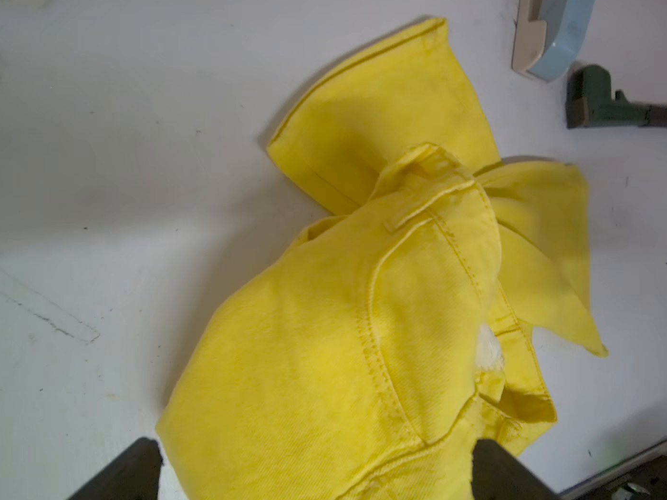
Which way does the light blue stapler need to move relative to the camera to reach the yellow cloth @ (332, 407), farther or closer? Closer.
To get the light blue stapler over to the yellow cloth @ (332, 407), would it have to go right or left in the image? Left.
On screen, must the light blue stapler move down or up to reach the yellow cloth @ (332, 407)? Down.
